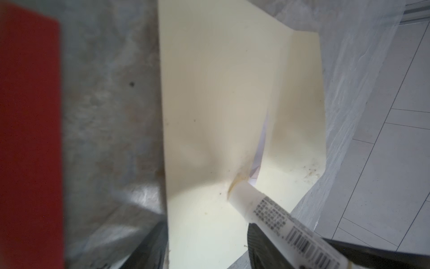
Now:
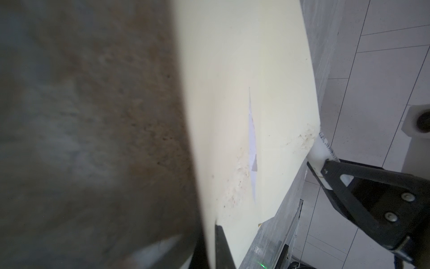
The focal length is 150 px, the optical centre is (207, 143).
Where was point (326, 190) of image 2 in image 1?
moved
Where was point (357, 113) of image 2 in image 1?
[379, 180]
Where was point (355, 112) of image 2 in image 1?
[377, 178]
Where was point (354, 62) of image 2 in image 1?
[382, 131]
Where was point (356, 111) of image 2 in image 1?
[378, 177]
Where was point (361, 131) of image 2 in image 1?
[381, 199]
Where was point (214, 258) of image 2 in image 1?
moved
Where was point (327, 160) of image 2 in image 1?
moved
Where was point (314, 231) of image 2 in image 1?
out of view
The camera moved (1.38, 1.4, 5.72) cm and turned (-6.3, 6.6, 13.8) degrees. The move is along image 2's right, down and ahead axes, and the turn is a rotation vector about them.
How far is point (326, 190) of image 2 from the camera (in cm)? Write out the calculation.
Match in image 1: it moved, so can't triangulate
Depth by eye ≈ 17.7 cm
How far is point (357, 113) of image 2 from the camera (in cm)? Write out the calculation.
Match in image 1: (379, 180)
Lens distortion: small
Corrected for the turn = (379, 180) rotated by (6.3, -6.6, -13.8) degrees = (344, 125)
Disparity in x = 344 − 357 = -13 px
Pixels from centre = 344 − 207 = 137 px
Depth = (focal length × move right − pixels from centre × move ahead) ÷ disparity = (150 × 1.38 − 137 × 5.72) ÷ (-13) = (207 − 783.64) ÷ (-13) = -576.64 ÷ (-13) = 44.4 cm
